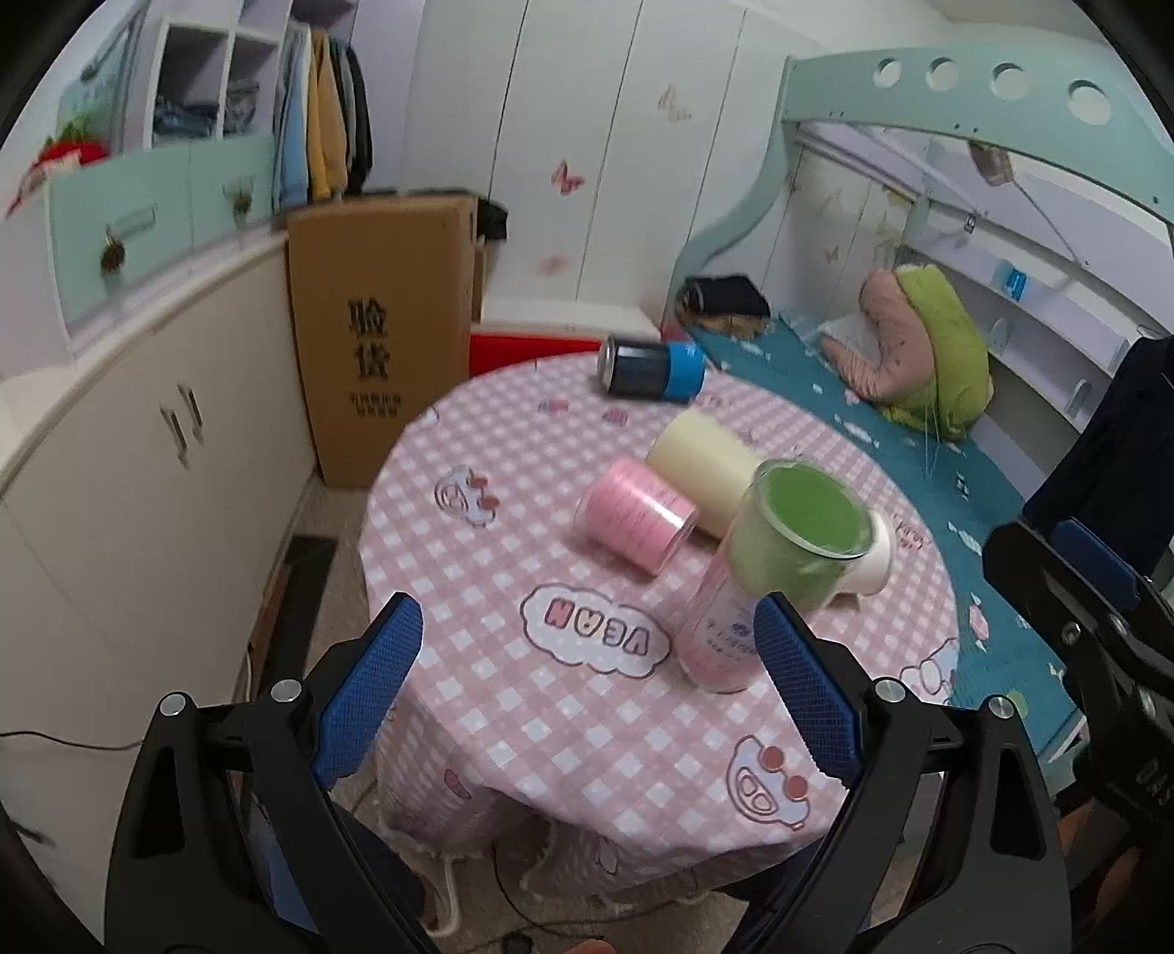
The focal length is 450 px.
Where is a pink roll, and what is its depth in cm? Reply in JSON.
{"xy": [629, 508], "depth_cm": 29.3}
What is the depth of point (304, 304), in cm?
88.6
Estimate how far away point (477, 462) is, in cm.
38.2
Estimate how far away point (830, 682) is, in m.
0.07
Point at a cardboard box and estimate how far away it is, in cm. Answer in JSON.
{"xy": [381, 273], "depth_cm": 87.8}
